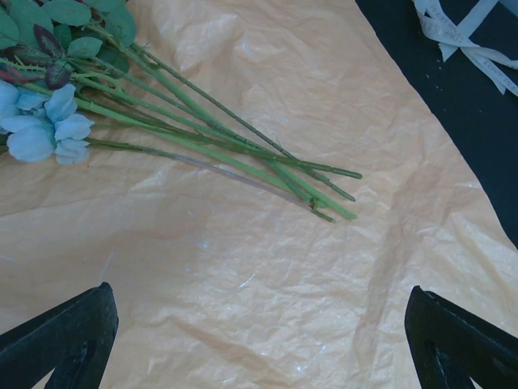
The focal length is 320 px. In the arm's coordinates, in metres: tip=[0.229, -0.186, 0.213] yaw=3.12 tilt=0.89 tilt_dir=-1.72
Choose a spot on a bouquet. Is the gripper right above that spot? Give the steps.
Bouquet: at (70, 54)
Going straight down, the gripper lands at: (225, 330)
Error right in the picture ≈ -0.158 m
Error up in the picture ≈ 0.227 m
Picture right, in the arm's axes = (cos(yaw), sin(yaw)) = (cos(3.12), sin(3.12)) = (-1.000, 0.022)
Picture up, in the arm's axes = (-sin(yaw), cos(yaw)) = (-0.022, -1.000)
Move = error right · picture right + error up · picture up = -0.158 · (-1.000, 0.022) + 0.227 · (-0.022, -1.000) = (0.153, -0.230) m
New position = tip + move = (0.229, -0.186) + (0.153, -0.230) = (0.382, -0.416) m
Length of the move = √(0.153² + (-0.230)²) = 0.276 m
Lined up (within 0.02 m)? 0.276 ≥ 0.02, so no
